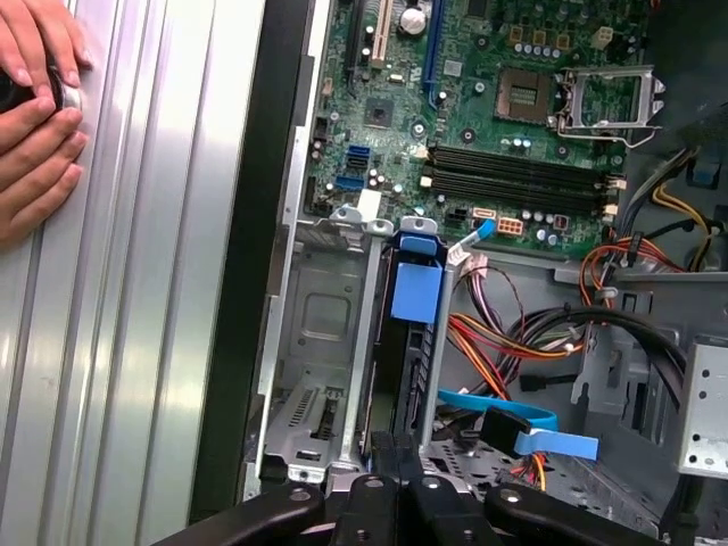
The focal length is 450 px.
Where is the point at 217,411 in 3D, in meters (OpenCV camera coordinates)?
(-0.063, 0.057, 0.194)

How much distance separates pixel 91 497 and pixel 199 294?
191 millimetres

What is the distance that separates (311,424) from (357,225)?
0.124 metres

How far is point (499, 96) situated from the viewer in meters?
0.350

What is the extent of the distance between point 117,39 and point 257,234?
0.966 ft

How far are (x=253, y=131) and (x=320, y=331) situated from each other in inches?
8.02

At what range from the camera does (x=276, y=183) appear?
195mm

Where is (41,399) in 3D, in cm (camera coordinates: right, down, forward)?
(-26.6, 9.9, 36.6)

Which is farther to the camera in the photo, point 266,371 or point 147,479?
point 147,479

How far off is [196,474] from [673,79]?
0.392 metres

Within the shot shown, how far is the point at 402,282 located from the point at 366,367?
0.044m

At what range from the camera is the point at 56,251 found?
1.205 ft

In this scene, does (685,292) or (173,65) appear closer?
(685,292)

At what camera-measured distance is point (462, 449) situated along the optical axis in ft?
0.994

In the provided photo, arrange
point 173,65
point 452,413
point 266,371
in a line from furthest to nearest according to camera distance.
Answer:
point 173,65
point 452,413
point 266,371

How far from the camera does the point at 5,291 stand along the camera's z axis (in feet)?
1.201

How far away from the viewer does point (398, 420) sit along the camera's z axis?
21.4cm

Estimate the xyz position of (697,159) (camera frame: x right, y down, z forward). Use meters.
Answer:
(0.269, -0.096, 0.358)

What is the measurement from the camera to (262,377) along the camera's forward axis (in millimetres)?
200

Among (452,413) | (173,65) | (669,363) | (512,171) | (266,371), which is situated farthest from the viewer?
(173,65)

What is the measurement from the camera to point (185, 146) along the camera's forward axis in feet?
1.210

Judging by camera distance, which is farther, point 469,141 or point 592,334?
point 469,141

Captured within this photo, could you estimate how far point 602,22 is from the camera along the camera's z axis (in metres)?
0.352
